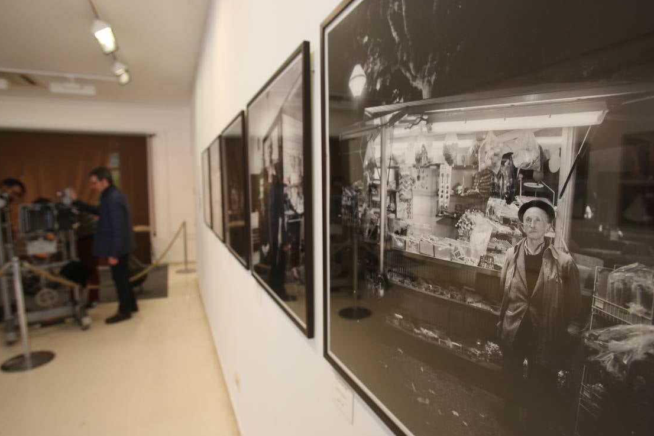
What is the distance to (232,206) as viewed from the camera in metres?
2.46

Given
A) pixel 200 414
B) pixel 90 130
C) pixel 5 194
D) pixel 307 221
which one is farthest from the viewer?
pixel 90 130

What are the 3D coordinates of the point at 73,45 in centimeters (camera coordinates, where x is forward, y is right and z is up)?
(462, -329, 223)

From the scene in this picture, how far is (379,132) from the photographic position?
704 millimetres

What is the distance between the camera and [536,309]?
40 centimetres

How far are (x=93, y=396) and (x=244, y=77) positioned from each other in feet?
10.2

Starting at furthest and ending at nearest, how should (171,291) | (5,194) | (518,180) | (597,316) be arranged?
(171,291)
(5,194)
(518,180)
(597,316)

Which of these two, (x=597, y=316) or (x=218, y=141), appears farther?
(x=218, y=141)

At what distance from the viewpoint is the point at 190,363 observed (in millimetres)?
3716

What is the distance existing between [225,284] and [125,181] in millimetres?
6248

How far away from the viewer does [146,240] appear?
810cm

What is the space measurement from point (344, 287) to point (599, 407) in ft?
1.95

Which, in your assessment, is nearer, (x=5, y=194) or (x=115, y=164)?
(x=5, y=194)

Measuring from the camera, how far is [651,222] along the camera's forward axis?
1.00 feet

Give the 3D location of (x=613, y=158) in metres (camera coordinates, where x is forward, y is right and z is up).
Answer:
(0.33, 0.26, 0.05)

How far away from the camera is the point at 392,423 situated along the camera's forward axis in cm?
70

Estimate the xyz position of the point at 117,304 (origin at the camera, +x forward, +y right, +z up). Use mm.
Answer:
(5555, -3361, -1406)

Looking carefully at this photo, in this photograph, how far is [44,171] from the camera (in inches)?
292

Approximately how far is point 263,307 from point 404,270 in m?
1.29

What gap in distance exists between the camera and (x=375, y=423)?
0.81 m

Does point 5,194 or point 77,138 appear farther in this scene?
point 77,138

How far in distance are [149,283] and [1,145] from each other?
4.17 metres

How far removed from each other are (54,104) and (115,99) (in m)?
1.19
